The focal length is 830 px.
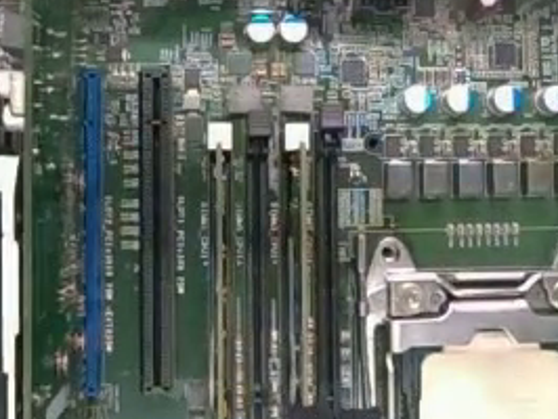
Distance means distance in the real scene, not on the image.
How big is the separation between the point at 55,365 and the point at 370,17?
5.13 inches

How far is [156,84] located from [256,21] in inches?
1.32

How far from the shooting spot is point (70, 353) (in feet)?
0.685

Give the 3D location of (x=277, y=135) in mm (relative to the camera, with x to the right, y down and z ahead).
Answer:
(0, -22, 238)

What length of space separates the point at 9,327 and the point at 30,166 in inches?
1.30

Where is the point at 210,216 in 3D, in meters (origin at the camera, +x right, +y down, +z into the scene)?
(-0.020, 0.002, 0.242)

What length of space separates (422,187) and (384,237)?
18mm

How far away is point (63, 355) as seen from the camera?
0.657ft

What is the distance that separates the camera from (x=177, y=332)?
9.56 inches

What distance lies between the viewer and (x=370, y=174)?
9.63 inches

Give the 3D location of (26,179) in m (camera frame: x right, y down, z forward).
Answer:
(-0.052, -0.006, 0.170)

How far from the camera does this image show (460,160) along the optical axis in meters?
0.242

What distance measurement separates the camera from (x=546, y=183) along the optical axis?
0.796ft

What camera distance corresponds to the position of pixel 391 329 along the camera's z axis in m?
0.243

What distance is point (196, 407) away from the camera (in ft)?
0.802

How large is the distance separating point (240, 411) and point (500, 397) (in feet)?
0.245

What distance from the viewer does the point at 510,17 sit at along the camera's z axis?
9.67 inches

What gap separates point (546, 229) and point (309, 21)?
9.4cm
